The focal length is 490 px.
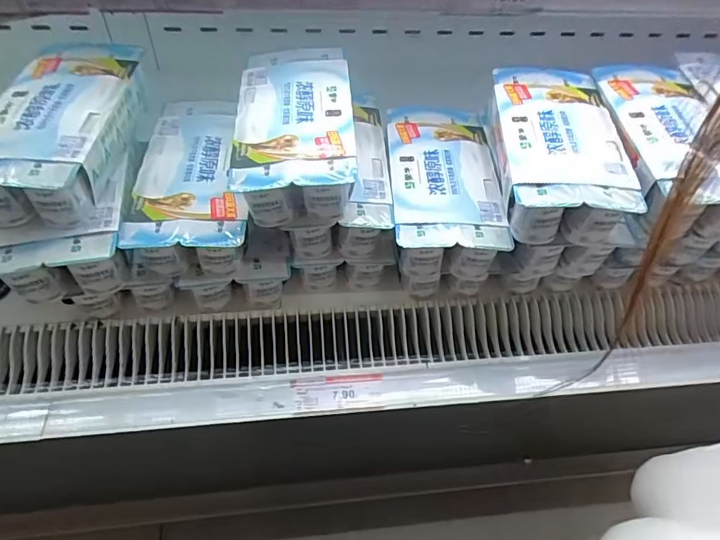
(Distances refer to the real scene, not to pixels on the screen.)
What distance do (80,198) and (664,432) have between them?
851 millimetres

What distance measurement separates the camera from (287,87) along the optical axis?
562 mm

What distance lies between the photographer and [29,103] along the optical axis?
1.682 feet

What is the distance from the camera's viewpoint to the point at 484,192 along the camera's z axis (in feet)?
1.86

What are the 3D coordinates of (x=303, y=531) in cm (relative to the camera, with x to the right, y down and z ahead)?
(-10.0, 46.3, 86.6)

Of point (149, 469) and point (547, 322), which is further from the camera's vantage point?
point (149, 469)

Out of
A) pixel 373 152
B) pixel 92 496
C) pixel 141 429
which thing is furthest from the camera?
pixel 92 496

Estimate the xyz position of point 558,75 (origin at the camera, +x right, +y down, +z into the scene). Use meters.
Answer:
(0.245, -0.240, 0.605)

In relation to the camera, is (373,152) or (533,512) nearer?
(373,152)

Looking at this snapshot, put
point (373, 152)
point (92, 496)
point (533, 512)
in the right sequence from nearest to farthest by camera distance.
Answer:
point (373, 152), point (92, 496), point (533, 512)

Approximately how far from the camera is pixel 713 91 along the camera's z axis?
1.989 feet

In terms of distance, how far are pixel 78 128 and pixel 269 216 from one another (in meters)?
0.21

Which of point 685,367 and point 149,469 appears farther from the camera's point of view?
point 149,469

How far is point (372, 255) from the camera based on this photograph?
564mm

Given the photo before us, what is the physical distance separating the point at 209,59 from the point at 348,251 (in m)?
0.57

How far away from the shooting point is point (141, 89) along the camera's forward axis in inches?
23.01

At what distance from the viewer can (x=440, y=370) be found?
571 mm

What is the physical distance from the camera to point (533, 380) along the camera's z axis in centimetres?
56.8

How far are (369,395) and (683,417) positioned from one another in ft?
1.72

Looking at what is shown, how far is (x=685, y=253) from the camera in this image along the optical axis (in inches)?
23.00

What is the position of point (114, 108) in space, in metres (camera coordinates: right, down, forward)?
(-0.262, -0.172, 0.522)

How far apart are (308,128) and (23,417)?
0.42 m

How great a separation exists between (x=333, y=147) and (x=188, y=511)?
1.823ft
